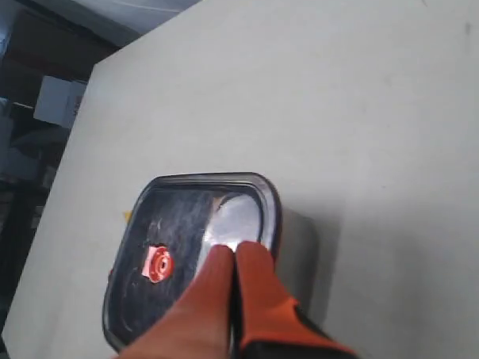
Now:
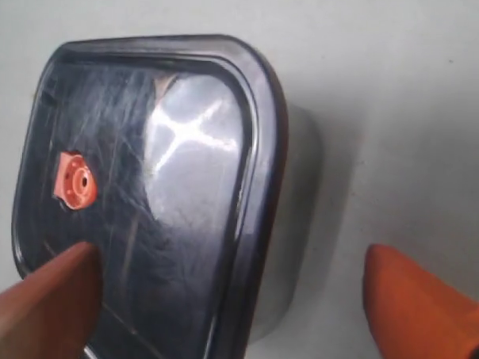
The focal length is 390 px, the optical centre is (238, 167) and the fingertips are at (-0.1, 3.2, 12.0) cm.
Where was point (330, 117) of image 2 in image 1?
[322, 221]
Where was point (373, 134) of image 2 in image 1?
[345, 230]
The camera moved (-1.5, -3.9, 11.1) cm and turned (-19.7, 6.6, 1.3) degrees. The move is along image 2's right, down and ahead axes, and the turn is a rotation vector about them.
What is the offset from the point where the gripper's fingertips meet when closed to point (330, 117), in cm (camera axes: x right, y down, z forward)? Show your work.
Same point in image 1: (322, 221)
Lens distortion: small
With the camera's turn undone = (322, 221) rotated by (19.7, -6.6, -1.3) degrees = (276, 84)
Disparity in x = 276 - 330 = -54 px
Pixels from centre = 276 - 238 = 38 px
Depth = (focal length × move right - pixels from centre × move ahead) / disparity = (390 × (-1.5) - 38 × 11.1) / (-54) = (-585 - 421.8) / (-54) = -1006.8 / (-54) = 18.6 cm
Right of the camera = (x - centre x) × depth / focal length = (330 - 238) × 18.6 / 390 = 4.4 cm
Down from the camera = (y - centre y) × depth / focal length = (117 - 167) × 18.6 / 390 = -2.4 cm
Offset = (right, down, depth) - fingertips = (4.4, -2.4, 18.6) - (-0.1, 3.2, 12.0) = (4.5, -5.6, 6.6) cm
Would the fingertips close on that exact spot? no
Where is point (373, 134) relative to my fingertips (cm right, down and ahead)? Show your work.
Same point in image 1: (345, 230)
Lens distortion: small
With the camera's turn undone = (345, 230) rotated by (19.7, -6.6, -1.3) degrees = (298, 93)
Disparity in x = 298 - 373 = -75 px
Pixels from centre = 298 - 238 = 60 px
Depth = (focal length × move right - pixels from centre × move ahead) / disparity = (390 × (-1.5) - 60 × 11.1) / (-75) = (-585 - 666) / (-75) = -1251 / (-75) = 16.7 cm
Right of the camera = (x - centre x) × depth / focal length = (373 - 238) × 16.7 / 390 = 5.8 cm
Down from the camera = (y - centre y) × depth / focal length = (134 - 167) × 16.7 / 390 = -1.4 cm
Offset = (right, down, depth) - fingertips = (5.8, -1.4, 16.7) - (-0.1, 3.2, 12.0) = (5.9, -4.6, 4.7) cm
Would the fingertips close on that exact spot? no
